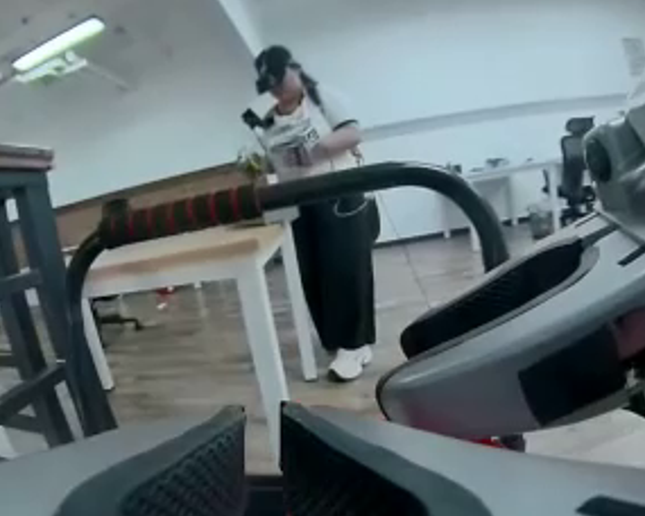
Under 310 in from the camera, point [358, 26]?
yes
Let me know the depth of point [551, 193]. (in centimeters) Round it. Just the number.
346
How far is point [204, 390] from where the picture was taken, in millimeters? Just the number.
1594
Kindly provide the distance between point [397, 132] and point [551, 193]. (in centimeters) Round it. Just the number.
192
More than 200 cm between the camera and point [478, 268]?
yes
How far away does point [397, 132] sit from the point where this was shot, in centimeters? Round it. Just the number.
419
